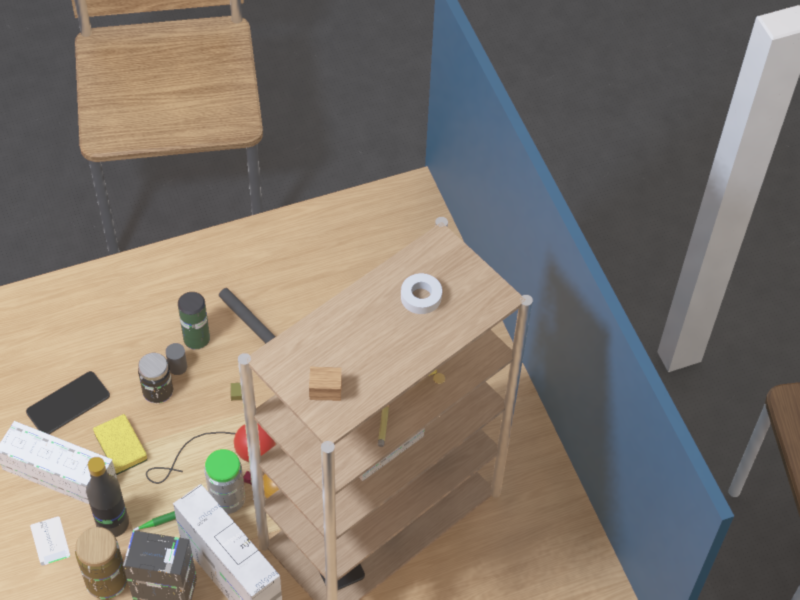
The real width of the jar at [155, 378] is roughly 0.06 metres.
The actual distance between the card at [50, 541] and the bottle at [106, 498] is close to 0.19 metres.
